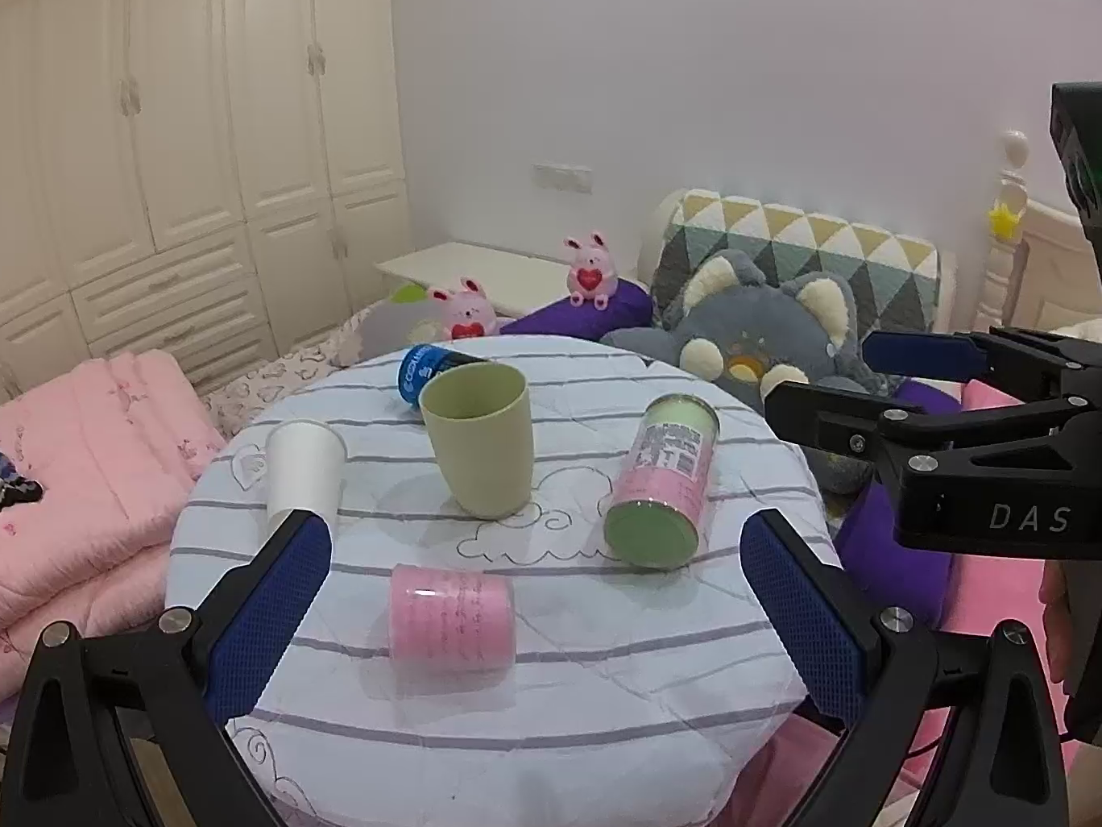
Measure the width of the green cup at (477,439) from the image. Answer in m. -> 0.071 m
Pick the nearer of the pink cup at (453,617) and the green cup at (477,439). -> the pink cup
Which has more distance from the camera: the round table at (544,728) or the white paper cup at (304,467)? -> the white paper cup
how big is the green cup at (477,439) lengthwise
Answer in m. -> 0.120 m
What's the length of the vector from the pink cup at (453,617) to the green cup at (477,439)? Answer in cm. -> 12.3 cm
